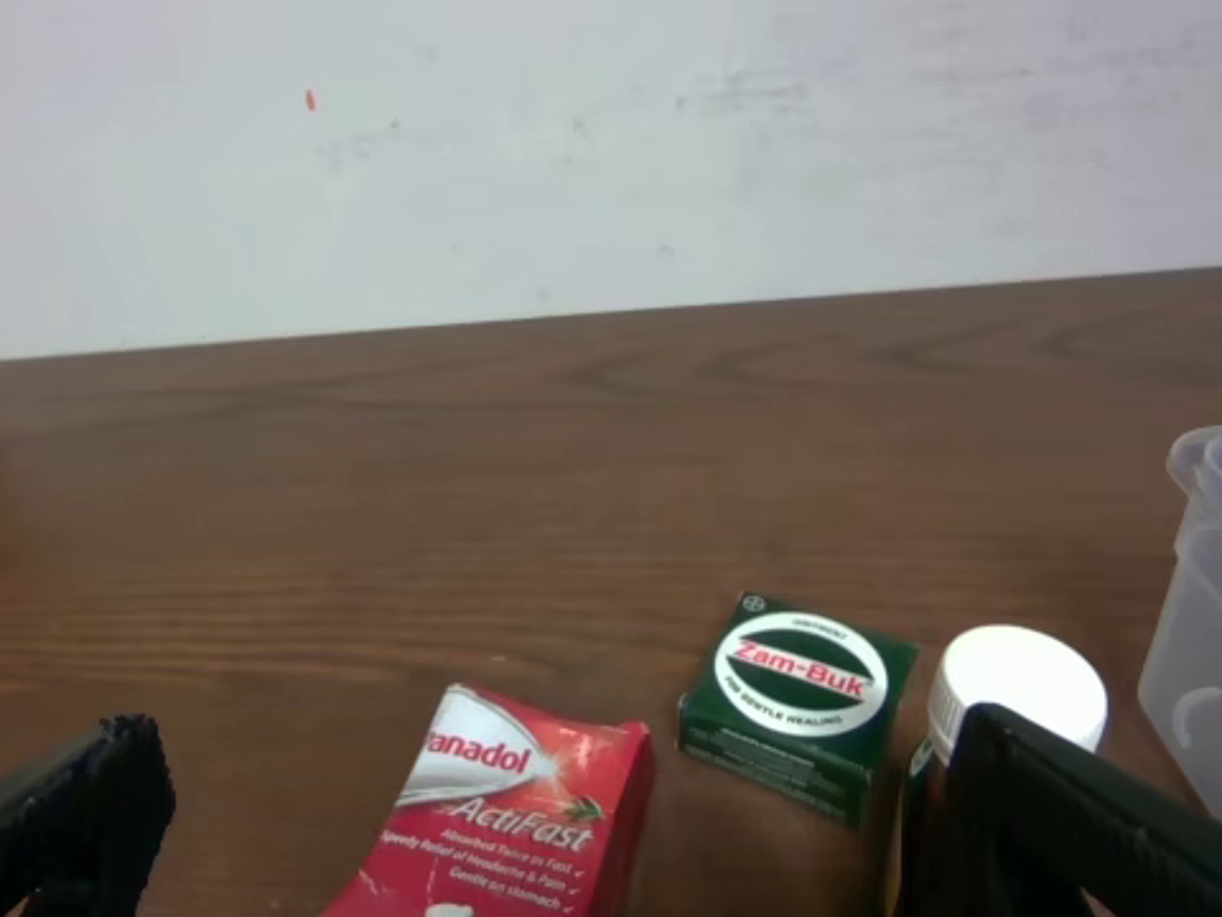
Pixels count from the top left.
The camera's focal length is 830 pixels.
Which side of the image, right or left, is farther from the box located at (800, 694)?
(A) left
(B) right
(A) left

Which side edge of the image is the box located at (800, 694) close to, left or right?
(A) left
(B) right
(B) right

